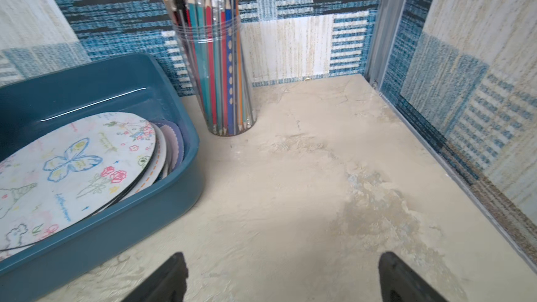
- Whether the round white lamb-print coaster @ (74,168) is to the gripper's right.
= Nope.
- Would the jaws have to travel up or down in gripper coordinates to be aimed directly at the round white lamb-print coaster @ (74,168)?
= Down.
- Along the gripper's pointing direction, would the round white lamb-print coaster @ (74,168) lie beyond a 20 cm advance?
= Nope.
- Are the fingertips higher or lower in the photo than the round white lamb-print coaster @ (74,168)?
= Lower.
